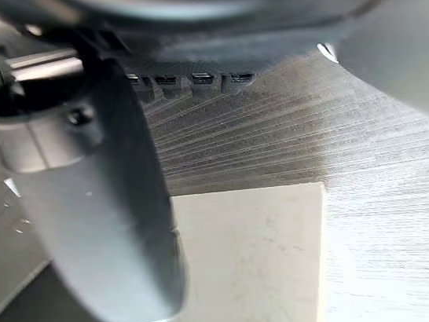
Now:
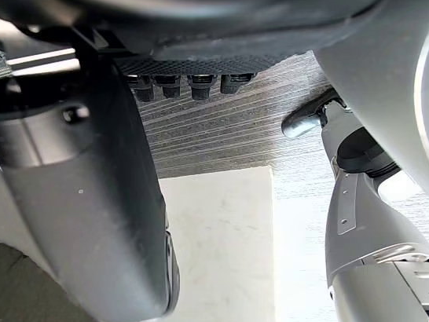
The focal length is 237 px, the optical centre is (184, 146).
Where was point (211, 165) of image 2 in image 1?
[257, 180]
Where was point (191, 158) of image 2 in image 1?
[236, 173]
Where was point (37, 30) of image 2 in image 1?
on the gripper
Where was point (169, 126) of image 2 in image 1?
[213, 144]
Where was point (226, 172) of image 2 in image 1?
[272, 188]
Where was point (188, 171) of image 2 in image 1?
[234, 186]
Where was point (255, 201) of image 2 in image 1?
[302, 220]
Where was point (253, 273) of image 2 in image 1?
[296, 295]
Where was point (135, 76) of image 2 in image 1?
on the gripper
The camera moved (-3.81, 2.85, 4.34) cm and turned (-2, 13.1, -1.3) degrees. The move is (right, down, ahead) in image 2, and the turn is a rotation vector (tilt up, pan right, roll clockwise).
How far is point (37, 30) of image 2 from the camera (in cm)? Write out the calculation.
In image 1: it moves with the camera, so can't triangulate
Depth by eye: about 4.9 cm
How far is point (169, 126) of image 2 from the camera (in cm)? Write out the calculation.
In image 1: (213, 144)
Lens distortion: small
With the camera's turn undone = (213, 144) rotated by (2, -13.1, 1.3) degrees = (159, 136)
Shift in x = 159 - 169 = -10 px
Pixels from centre = 159 - 184 = -25 px
Depth = (focal length * move right - pixels from centre * move ahead) / shift = (237 * (-3.81) - (-25) * 4.34) / (-10) = (-902.97 - (-108.5)) / (-10) = -794.47 / (-10) = 79.4 cm
